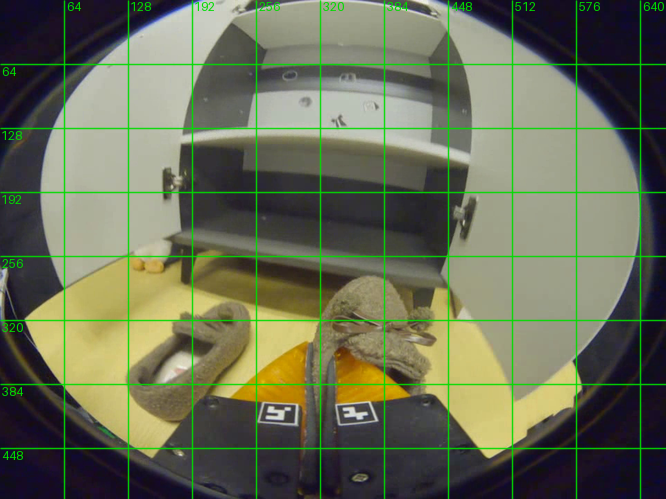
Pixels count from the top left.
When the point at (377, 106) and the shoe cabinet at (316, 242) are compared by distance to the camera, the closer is the shoe cabinet at (316, 242).
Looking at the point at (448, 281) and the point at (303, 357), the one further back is the point at (448, 281).
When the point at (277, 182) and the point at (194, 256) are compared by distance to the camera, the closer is the point at (194, 256).
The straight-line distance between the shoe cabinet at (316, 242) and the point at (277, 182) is 25.2 cm.
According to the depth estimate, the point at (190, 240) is 30.2 cm from the camera.
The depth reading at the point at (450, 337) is 31.6 cm.
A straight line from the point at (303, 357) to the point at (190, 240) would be 29.3 cm long.
